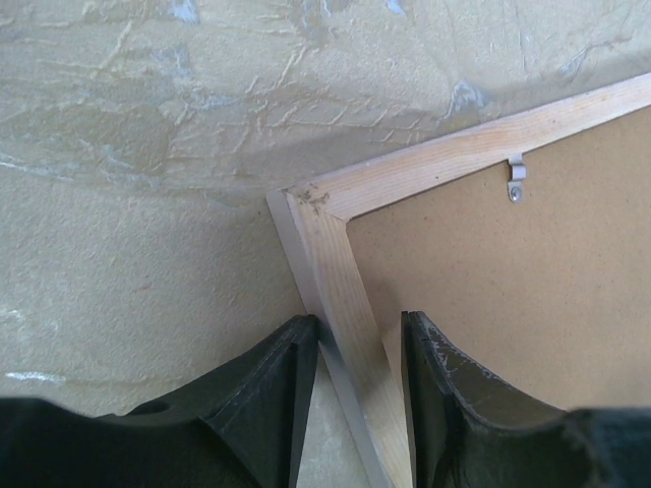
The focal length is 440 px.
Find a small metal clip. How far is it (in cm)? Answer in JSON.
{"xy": [516, 162], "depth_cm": 18.4}
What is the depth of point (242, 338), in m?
0.143
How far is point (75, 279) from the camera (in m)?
0.121
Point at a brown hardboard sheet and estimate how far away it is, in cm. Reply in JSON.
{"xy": [615, 289], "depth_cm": 22.3}
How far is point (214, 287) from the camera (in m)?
0.139
